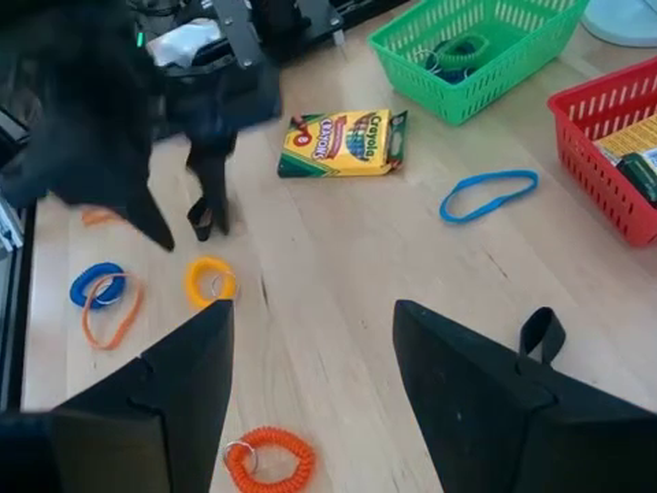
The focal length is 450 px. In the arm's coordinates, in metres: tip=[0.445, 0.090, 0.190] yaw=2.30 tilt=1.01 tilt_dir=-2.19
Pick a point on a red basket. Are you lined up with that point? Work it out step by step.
Red basket: pixel (649, 137)
Where the gripper would land if lowered vertically: (407, 460)
Error right in the picture ~ 0.194 m
Error up in the picture ~ 0.182 m
Picture right, in the arm's axes = (cos(yaw), sin(yaw)) = (cos(2.30), sin(2.30)) = (-0.666, 0.746)
Picture up, in the arm's axes = (-sin(yaw), cos(yaw)) = (-0.746, -0.666)
Move = error right * picture right + error up * picture up = 0.194 * (-0.666, 0.746) + 0.182 * (-0.746, -0.666) = (-0.265, 0.024) m
Target = tip + move = (0.445, 0.090) + (-0.265, 0.024) = (0.180, 0.114) m
Length of the move = sqrt((-0.265)**2 + 0.024**2) = 0.266 m
Lined up (within 0.02 m)? 0.266 >= 0.02, so no
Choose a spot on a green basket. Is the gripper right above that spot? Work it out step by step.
Green basket: pixel (485, 48)
Where the gripper would land if lowered vertically: (407, 460)
Error right in the picture ~ 0.128 m
Error up in the picture ~ 0.334 m
Picture right, in the arm's axes = (cos(yaw), sin(yaw)) = (cos(2.30), sin(2.30)) = (-0.666, 0.746)
Picture up, in the arm's axes = (-sin(yaw), cos(yaw)) = (-0.746, -0.666)
Move = error right * picture right + error up * picture up = 0.128 * (-0.666, 0.746) + 0.334 * (-0.746, -0.666) = (-0.334, -0.127) m
Target = tip + move = (0.445, 0.090) + (-0.334, -0.127) = (0.111, -0.037) m
Length of the move = sqrt((-0.334)**2 + (-0.127)**2) = 0.357 m
Lined up (within 0.02 m)? 0.357 >= 0.02, so no
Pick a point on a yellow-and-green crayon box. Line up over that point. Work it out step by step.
Yellow-and-green crayon box: pixel (342, 141)
Where the gripper would land if lowered vertically: (407, 460)
Error right in the picture ~ -0.013 m
Error up in the picture ~ 0.265 m
Picture right, in the arm's axes = (cos(yaw), sin(yaw)) = (cos(2.30), sin(2.30)) = (-0.666, 0.746)
Picture up, in the arm's axes = (-sin(yaw), cos(yaw)) = (-0.746, -0.666)
Move = error right * picture right + error up * picture up = -0.013 * (-0.666, 0.746) + 0.265 * (-0.746, -0.666) = (-0.189, -0.186) m
Target = tip + move = (0.445, 0.090) + (-0.189, -0.186) = (0.256, -0.096) m
Length of the move = sqrt((-0.189)**2 + (-0.186)**2) = 0.265 m
Lined up before the move (within 0.02 m)? 0.265 >= 0.02, so no
